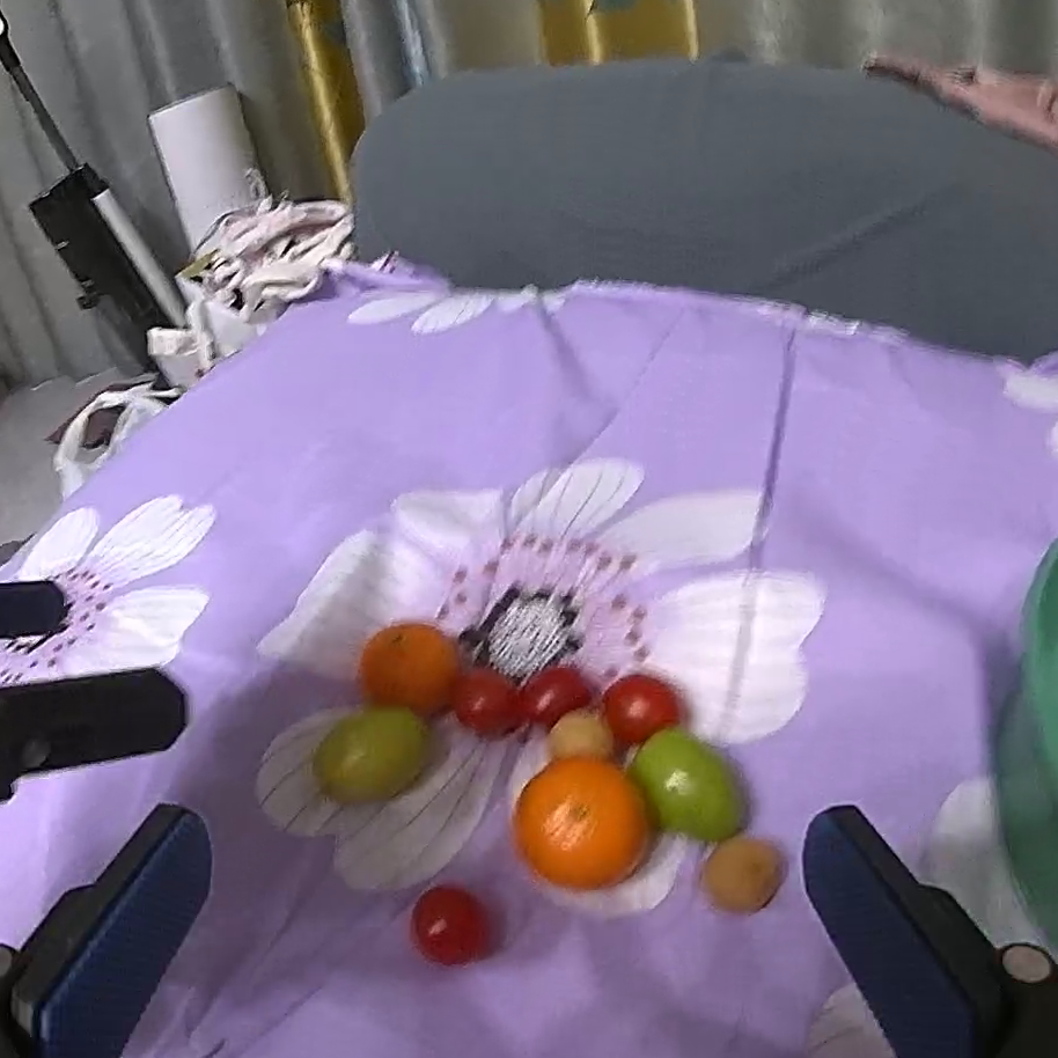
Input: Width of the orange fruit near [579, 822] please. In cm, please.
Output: 4cm
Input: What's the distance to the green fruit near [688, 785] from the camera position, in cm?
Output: 23cm
